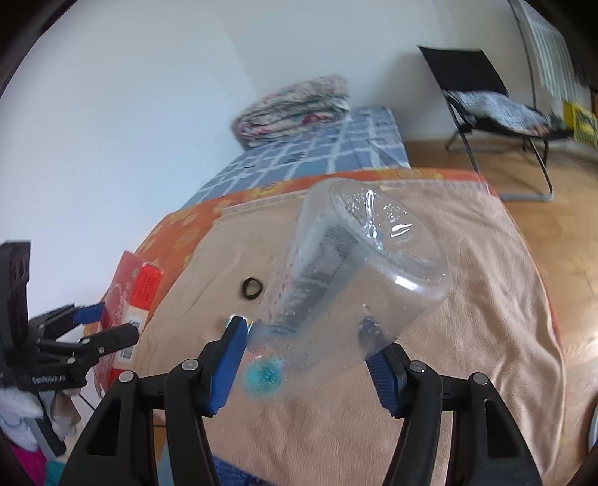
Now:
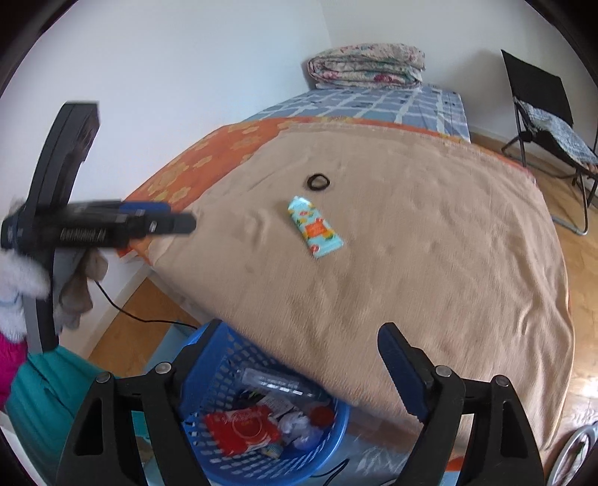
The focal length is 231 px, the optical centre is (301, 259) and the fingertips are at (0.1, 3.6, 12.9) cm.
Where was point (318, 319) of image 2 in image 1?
[275, 442]
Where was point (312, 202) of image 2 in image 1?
[248, 316]
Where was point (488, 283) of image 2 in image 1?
[448, 360]
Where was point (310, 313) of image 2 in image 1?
[267, 437]
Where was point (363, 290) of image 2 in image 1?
[311, 409]
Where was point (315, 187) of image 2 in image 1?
[249, 295]
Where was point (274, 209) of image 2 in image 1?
[216, 330]
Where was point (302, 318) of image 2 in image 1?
[262, 442]
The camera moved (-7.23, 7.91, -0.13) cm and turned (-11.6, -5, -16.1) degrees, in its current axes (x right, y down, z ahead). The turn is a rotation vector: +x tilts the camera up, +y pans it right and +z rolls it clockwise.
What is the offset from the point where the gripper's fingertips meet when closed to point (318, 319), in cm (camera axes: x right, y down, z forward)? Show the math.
Match in image 1: (275, 442)
Lens distortion: too large to triangulate
Estimated depth ~ 22.1 cm
Right of the camera = (x - centre x) * depth / focal length = (318 - 301) * 22.1 / 231 = 1.6 cm
Down from the camera = (y - centre y) * depth / focal length = (319 - 259) * 22.1 / 231 = 5.7 cm
Offset = (right, down, depth) - fingertips = (1.6, 5.7, 22.1) - (0.1, 3.6, 12.9) = (1.5, 2.1, 9.2) cm
Is that point where the fingertips would close? no
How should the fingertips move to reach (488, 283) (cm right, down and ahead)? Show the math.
Match in image 1: (448, 360)
Lens distortion: too large to triangulate
Estimated depth ~ 19.7 cm
Right of the camera ~ 21.3 cm
Down from the camera ~ 2.7 cm
Offset = (right, down, depth) - fingertips = (21.3, 2.7, 19.7) - (0.1, 3.6, 12.9) = (21.2, -0.9, 6.8) cm
Is that point where the fingertips would close? no
